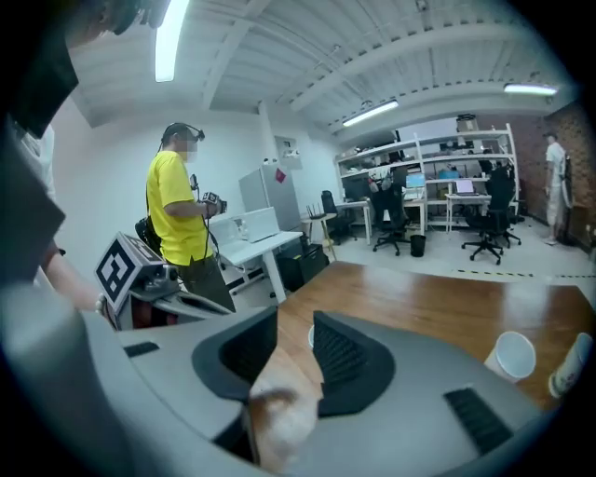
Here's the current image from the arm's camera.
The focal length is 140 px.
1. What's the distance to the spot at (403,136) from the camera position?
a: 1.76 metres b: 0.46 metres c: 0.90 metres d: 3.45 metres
d
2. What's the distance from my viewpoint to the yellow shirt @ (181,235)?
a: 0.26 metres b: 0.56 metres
b
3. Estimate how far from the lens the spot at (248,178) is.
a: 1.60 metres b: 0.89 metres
a
